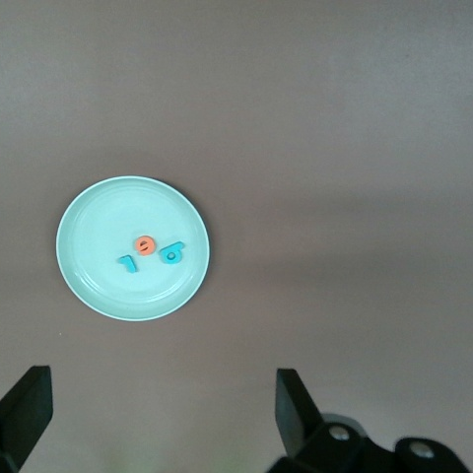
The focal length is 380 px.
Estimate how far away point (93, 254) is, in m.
0.518
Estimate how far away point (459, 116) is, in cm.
48.0
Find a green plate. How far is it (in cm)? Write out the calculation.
Location: (87, 276)
Opposite edges: (56, 248), (209, 248)
Apparent size = 209 - 56 = 153 px
Actual size ≈ 19.9 cm
Distance from the camera = focal length · actual size / apparent size = 380 · 19.9 / 153 = 49.4 cm
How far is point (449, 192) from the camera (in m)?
0.507
